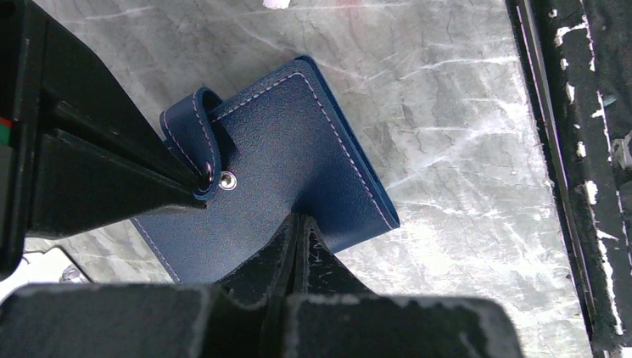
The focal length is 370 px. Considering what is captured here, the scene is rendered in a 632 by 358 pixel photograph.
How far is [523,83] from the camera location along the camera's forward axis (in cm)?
13.0

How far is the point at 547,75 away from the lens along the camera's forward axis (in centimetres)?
12.8

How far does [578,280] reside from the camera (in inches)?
6.06

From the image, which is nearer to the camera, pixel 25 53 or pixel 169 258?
pixel 25 53

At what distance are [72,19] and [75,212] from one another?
0.11 meters

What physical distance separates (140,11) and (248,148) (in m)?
0.07

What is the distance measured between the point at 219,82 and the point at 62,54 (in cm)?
6.7

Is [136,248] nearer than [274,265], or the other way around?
[274,265]

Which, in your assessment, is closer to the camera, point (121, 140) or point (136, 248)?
point (121, 140)

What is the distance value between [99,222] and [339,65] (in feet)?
0.31

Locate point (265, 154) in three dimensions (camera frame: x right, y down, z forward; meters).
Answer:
(-0.019, -0.009, 0.141)

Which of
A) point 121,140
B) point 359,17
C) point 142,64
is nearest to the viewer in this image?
point 121,140

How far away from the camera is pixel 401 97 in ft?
0.46

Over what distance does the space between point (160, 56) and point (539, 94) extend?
0.15m

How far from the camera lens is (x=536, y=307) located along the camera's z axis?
0.531ft

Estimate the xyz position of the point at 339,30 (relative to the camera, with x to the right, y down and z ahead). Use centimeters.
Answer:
(0.9, -5.5, 13.4)

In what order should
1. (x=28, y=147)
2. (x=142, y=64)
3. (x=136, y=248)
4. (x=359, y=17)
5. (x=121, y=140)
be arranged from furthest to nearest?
(x=136, y=248) > (x=142, y=64) > (x=359, y=17) > (x=121, y=140) > (x=28, y=147)

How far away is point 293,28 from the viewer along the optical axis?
0.448 ft

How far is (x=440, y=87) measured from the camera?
0.444ft

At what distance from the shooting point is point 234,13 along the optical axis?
0.14m

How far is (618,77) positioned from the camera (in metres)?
0.12

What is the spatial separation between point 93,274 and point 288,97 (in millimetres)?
155

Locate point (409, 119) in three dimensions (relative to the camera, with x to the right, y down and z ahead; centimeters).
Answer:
(3.6, -2.3, 14.2)
